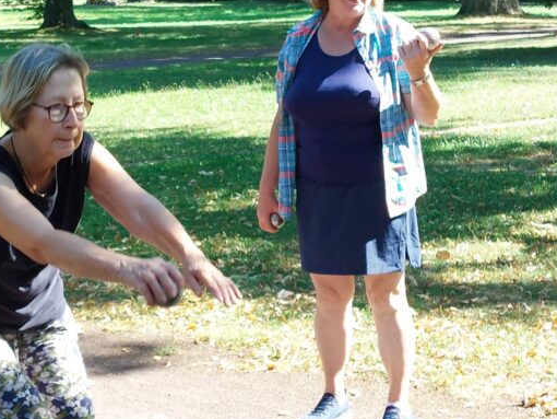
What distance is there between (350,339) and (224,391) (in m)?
0.82

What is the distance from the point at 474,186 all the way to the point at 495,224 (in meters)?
1.53

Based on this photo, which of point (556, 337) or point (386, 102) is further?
point (556, 337)

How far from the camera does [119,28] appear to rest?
41.8 metres

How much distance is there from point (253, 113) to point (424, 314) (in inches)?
383

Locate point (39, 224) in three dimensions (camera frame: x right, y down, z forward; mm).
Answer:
(-600, 39, 3329)

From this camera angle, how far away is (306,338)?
6968 mm

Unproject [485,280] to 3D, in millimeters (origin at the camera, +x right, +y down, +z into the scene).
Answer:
(1240, 426, 8145)

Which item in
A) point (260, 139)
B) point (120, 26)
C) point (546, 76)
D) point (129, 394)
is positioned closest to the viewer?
point (129, 394)

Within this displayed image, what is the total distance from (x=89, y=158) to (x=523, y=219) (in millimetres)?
6642

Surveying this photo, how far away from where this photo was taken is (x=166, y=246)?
11.3 ft

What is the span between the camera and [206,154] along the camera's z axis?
13.3 meters

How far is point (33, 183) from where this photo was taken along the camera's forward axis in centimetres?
362

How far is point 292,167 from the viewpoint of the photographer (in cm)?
540

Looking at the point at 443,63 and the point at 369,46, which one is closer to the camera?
the point at 369,46

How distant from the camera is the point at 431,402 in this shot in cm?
595

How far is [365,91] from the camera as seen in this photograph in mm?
5158

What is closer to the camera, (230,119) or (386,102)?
(386,102)

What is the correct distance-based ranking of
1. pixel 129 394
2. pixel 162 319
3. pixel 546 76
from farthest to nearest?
pixel 546 76, pixel 162 319, pixel 129 394

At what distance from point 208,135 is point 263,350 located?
324 inches

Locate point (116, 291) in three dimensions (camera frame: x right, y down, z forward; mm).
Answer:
(-983, 497, 8064)

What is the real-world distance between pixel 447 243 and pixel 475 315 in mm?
1861

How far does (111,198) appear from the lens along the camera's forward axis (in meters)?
3.70
